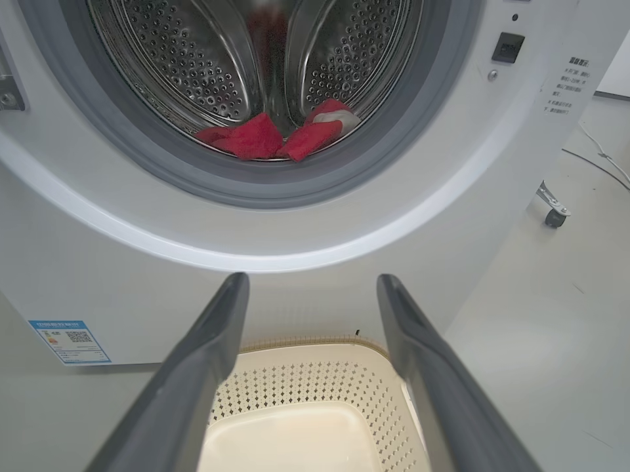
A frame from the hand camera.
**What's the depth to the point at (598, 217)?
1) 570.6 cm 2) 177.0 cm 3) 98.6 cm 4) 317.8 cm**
3

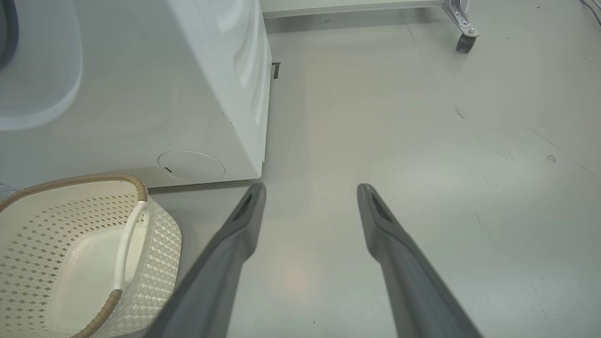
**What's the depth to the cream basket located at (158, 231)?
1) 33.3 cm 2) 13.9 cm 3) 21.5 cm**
1

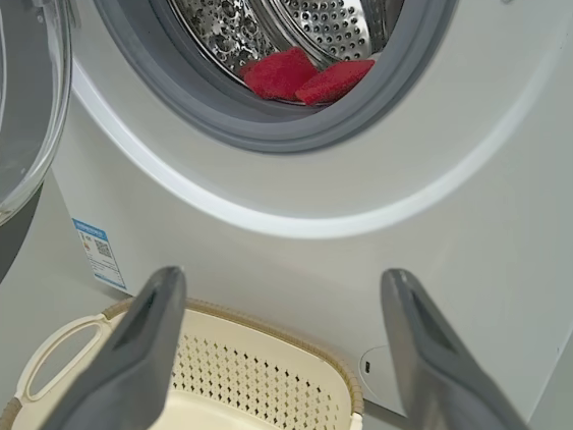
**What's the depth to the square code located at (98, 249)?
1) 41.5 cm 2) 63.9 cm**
2

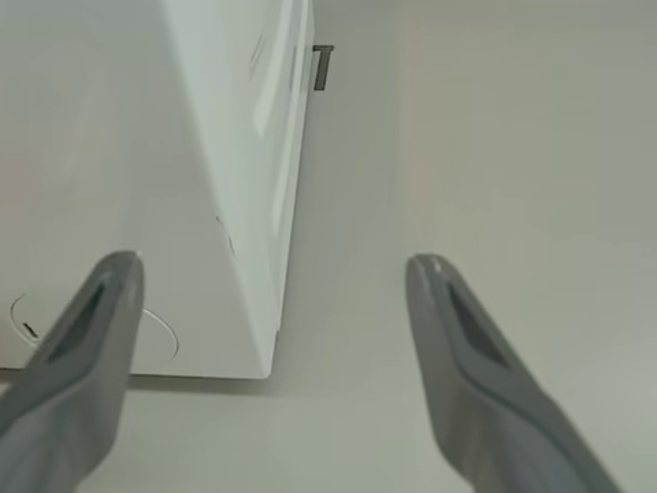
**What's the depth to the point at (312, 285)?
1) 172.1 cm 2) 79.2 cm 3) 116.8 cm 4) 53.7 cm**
4

